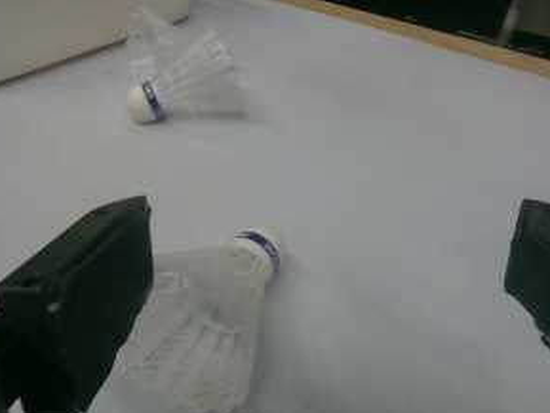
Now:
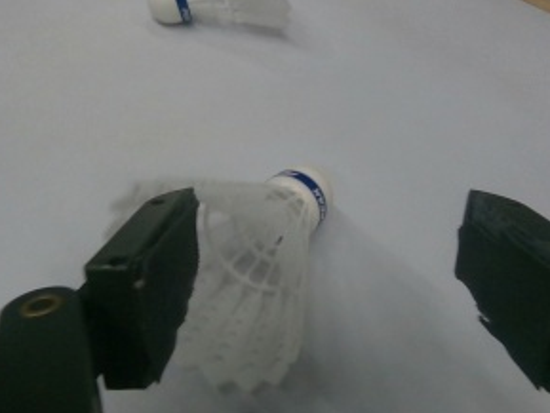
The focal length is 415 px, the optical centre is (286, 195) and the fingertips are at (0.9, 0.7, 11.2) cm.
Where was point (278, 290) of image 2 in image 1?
[233, 331]
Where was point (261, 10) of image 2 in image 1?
[220, 100]
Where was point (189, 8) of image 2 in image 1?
[161, 107]
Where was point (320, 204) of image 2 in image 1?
[272, 256]
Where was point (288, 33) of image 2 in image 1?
[247, 114]
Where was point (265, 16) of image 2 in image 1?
[224, 104]
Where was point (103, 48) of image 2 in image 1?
[93, 151]
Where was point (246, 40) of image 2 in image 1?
[212, 125]
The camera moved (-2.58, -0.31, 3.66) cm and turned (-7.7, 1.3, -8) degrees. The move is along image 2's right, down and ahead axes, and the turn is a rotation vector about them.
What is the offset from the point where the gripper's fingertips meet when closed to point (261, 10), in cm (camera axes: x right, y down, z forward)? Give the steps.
Match in image 1: (220, 100)
Lens distortion: small
Without the rotation = (220, 100) rotated by (7.7, -1.3, 8) degrees = (226, 29)
Shift in x = 226 - 261 = -35 px
Pixels from centre = 226 - 286 = -60 px
Depth = (focal length * move right - pixels from centre * move ahead) / shift = (415 * (-2.58) - (-60) * 3.66) / (-35) = (-1070.7 - (-219.6)) / (-35) = -851.1 / (-35) = 24.3 cm
Right of the camera = (x - centre x) * depth / focal length = (261 - 286) * 24.3 / 415 = -1.5 cm
Down from the camera = (y - centre y) * depth / focal length = (10 - 195) * 24.3 / 415 = -10.8 cm
Offset = (right, down, depth) - fingertips = (-1.5, -10.8, 24.3) - (0.9, 0.7, 11.2) = (-2.4, -11.5, 13.1) cm
Would closing now pinch that exact spot? no
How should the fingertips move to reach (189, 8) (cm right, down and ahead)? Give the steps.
Match in image 1: (161, 107)
Lens distortion: small
Without the rotation = (161, 107) rotated by (7.7, -1.3, 8) degrees = (163, 28)
Shift in x = 163 - 189 = -26 px
Pixels from centre = 163 - 286 = -123 px
Depth = (focal length * move right - pixels from centre * move ahead) / shift = (415 * (-2.58) - (-123) * 3.66) / (-26) = (-1070.7 - (-450.18)) / (-26) = -620.52 / (-26) = 23.9 cm
Right of the camera = (x - centre x) * depth / focal length = (189 - 286) * 23.9 / 415 = -5.6 cm
Down from the camera = (y - centre y) * depth / focal length = (8 - 195) * 23.9 / 415 = -10.8 cm
Offset = (right, down, depth) - fingertips = (-5.6, -10.8, 23.9) - (0.9, 0.7, 11.2) = (-6.5, -11.5, 12.7) cm
Would closing now pinch that exact spot? no
